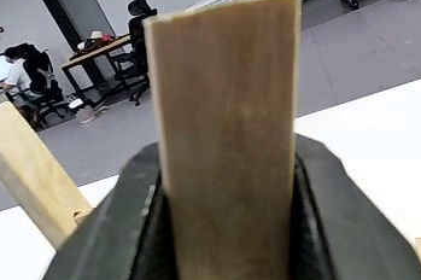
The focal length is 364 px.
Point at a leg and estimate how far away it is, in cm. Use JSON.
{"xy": [223, 84], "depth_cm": 6.2}
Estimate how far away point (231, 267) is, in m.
0.072
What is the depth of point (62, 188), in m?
0.275
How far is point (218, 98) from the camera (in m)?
0.063
